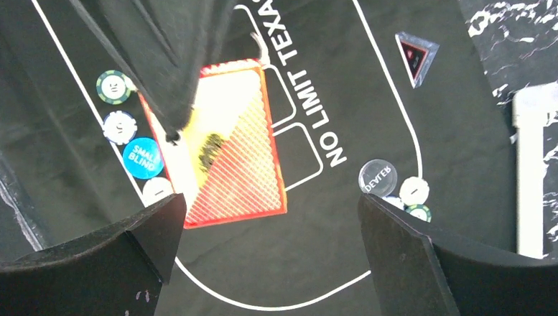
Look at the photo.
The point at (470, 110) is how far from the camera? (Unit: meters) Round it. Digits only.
0.41

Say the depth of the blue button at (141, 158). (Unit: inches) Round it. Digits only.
15

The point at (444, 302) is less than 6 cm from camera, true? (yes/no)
No

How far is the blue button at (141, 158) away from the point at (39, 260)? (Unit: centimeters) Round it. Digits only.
32

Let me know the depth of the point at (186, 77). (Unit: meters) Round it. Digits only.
0.15

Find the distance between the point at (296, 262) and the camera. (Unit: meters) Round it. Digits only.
0.40

